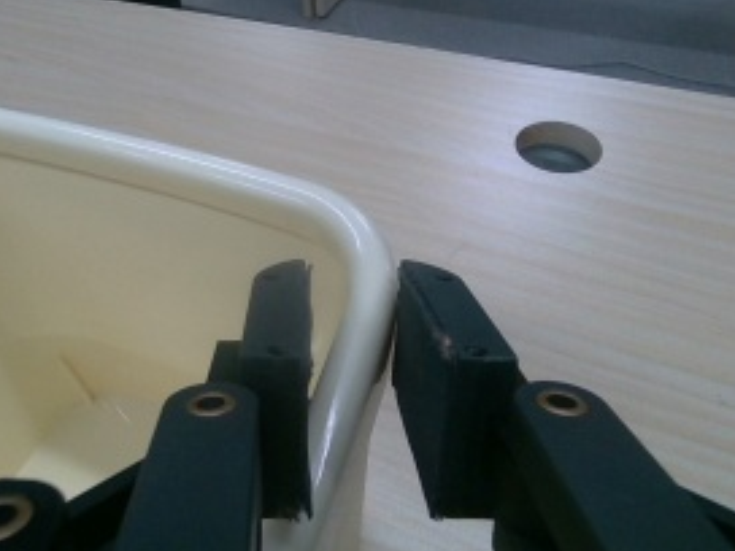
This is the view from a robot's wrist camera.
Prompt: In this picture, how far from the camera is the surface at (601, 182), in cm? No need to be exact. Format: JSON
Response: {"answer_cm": 35}

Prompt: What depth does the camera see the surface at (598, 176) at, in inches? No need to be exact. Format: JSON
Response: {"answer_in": 14}

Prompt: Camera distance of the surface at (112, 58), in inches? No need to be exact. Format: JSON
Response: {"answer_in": 18}

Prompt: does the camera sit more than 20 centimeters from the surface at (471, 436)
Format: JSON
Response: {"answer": false}

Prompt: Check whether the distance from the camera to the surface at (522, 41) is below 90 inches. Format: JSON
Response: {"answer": true}

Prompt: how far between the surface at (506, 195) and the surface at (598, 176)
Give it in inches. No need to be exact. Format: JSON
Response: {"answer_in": 2}

